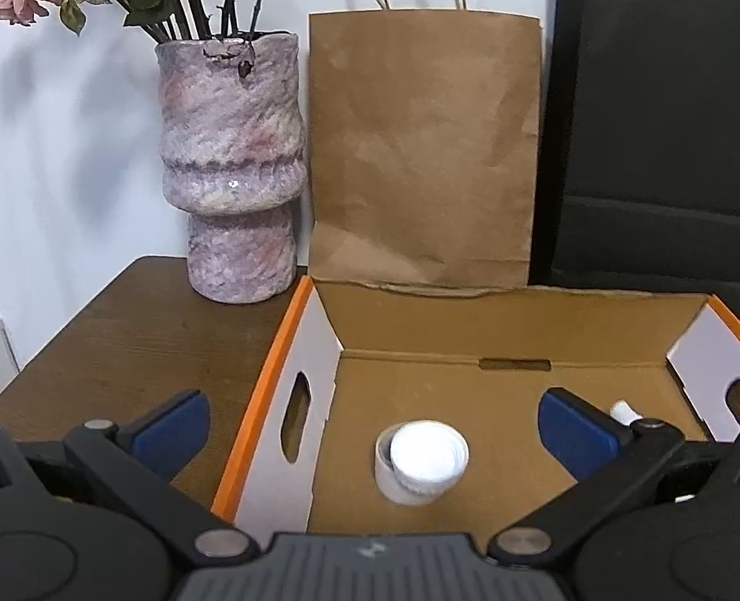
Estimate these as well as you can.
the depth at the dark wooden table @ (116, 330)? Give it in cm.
43.2 cm
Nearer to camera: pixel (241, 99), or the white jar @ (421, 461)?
the white jar @ (421, 461)
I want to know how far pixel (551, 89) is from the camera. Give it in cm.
41.7 cm
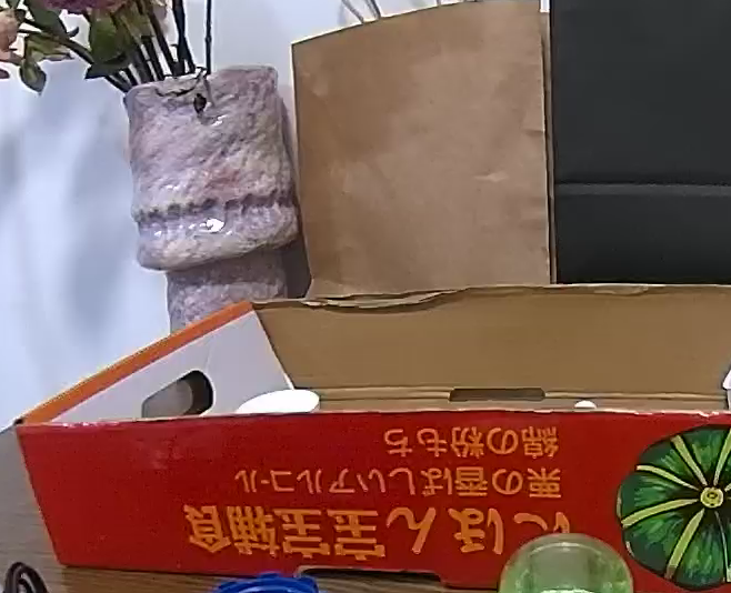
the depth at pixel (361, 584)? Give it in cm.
29.6 cm
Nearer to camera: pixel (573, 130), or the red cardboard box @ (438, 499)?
the red cardboard box @ (438, 499)
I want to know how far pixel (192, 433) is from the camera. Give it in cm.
30.7 cm
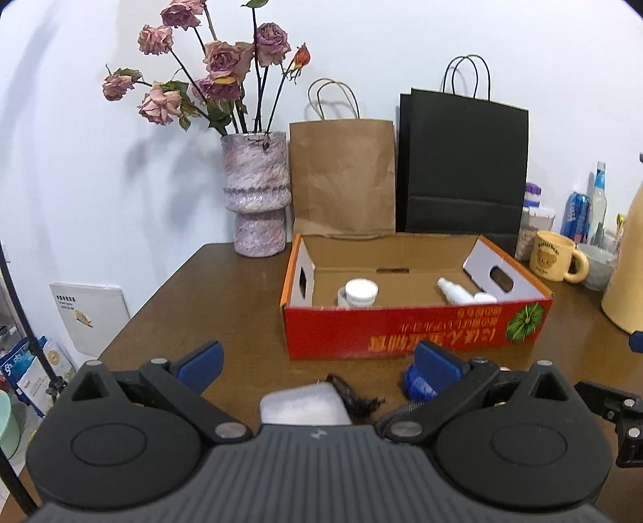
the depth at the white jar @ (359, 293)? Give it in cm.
37.2 cm
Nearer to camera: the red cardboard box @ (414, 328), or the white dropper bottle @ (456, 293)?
the red cardboard box
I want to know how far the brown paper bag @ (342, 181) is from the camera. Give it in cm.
56.3 cm
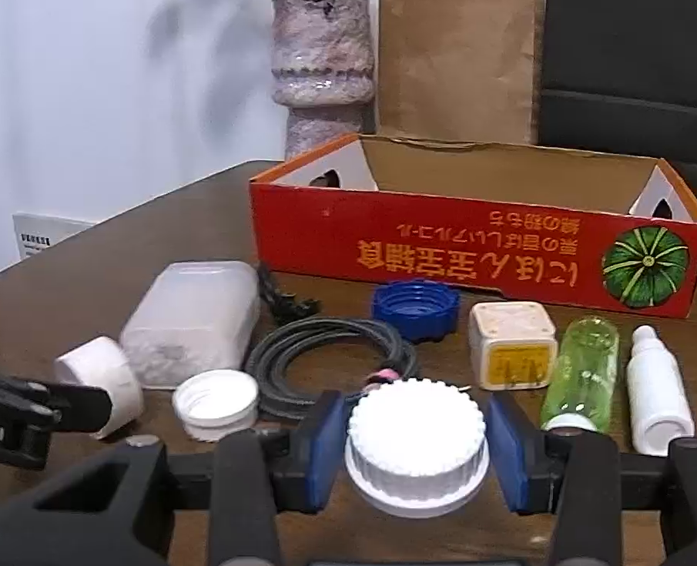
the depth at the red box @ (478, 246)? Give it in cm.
37.8 cm
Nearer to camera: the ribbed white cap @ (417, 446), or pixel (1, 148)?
the ribbed white cap @ (417, 446)
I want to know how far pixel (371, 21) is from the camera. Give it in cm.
73.0 cm
